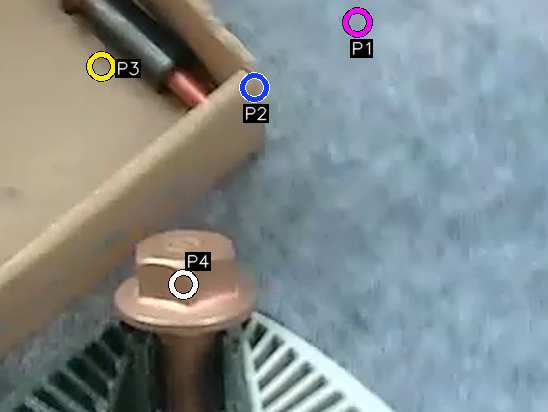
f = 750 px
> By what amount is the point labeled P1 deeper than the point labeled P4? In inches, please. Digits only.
5.6
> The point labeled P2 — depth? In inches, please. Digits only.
8.1
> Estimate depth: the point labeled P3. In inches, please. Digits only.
10.2
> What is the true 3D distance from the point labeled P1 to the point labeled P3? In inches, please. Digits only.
3.5
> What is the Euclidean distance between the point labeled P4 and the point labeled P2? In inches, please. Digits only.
3.9
